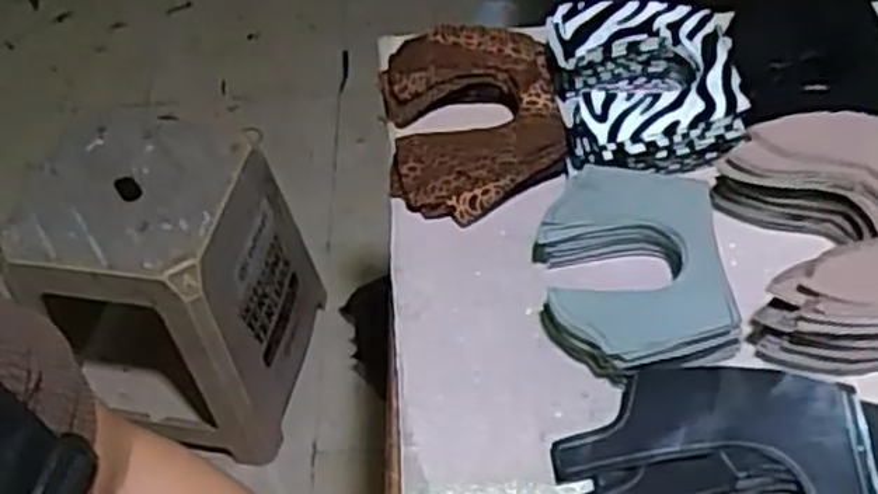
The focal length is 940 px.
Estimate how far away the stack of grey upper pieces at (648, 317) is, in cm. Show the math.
Endpoints: (620, 169), (620, 380)
Physical size ≈ 14.4 cm
Apparent size = 380 − 169 = 211 px
Distance from the camera = focal length × physical size ÷ apparent size = 940 × 14.4 ÷ 211 = 64.2 cm
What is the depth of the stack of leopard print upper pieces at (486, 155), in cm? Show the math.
Endpoints: (466, 25), (466, 227)
Physical size ≈ 16.2 cm
Apparent size = 227 − 25 = 202 px
Distance from the camera = focal length × physical size ÷ apparent size = 940 × 16.2 ÷ 202 = 75.4 cm
